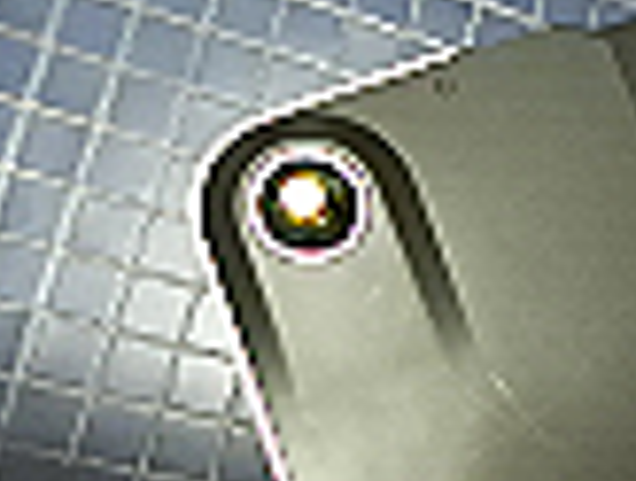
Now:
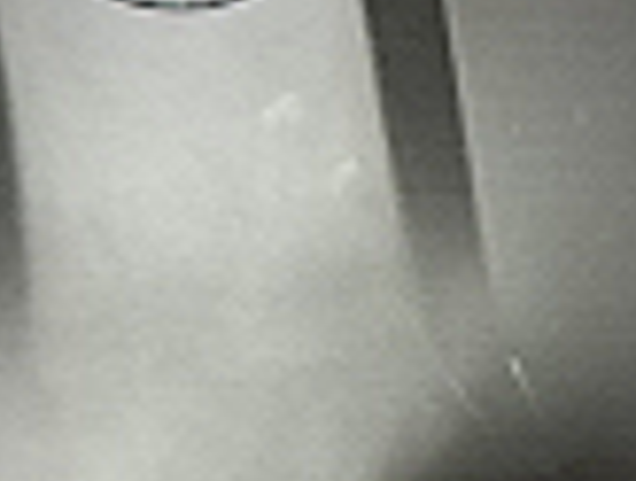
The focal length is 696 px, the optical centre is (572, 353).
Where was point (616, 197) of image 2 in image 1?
[527, 294]
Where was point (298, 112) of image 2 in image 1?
[383, 291]
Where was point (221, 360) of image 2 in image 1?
[374, 401]
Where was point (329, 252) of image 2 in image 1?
[407, 347]
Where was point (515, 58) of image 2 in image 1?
[469, 242]
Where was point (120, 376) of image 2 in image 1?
[337, 414]
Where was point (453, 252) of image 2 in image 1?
[459, 335]
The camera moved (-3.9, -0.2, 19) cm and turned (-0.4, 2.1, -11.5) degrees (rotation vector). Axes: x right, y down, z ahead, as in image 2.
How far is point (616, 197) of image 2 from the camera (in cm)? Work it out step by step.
Match in image 1: (527, 294)
Lens distortion: small
With the camera's turn undone = (527, 294) rotated by (0.4, -2.1, 11.5) degrees = (515, 279)
Disparity in x = 515 - 616 = -101 px
Pixels from centre = 515 - 572 = -57 px
Depth = (focal length · move right - pixels from centre · move ahead) / disparity = (696 · (-3.9) - (-57) · 19) / (-101) = (-2714.4 - (-1083)) / (-101) = -1631.4 / (-101) = 16.2 cm
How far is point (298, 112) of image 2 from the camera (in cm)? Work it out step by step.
Match in image 1: (383, 291)
Lens distortion: small
With the camera's turn undone = (383, 291) rotated by (0.4, -2.1, 11.5) degrees = (372, 246)
Disparity in y = 246 - 112 = 134 px
Pixels from centre = 246 - 353 = -107 px
Depth = (focal length · move down - pixels from centre · move ahead) / disparity = (696 · (-0.2) - (-107) · 19) / 134 = (-139.2 - (-2033)) / 134 = 1893.8 / 134 = 14.1 cm
